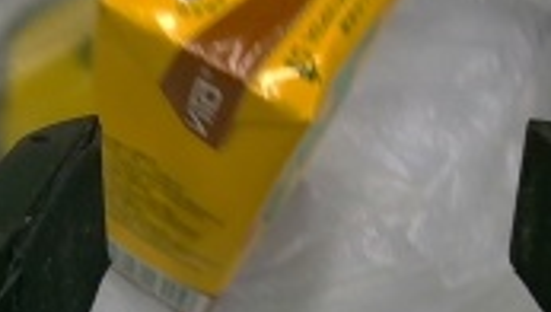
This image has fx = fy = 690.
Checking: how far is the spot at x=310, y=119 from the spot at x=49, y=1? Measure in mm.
161 mm
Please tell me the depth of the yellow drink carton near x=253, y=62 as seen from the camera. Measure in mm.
109 mm
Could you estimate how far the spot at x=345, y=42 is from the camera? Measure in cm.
11.6 cm
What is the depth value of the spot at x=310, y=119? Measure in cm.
10.8 cm
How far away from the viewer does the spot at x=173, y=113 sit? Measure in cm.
12.3 cm
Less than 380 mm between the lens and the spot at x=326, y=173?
yes
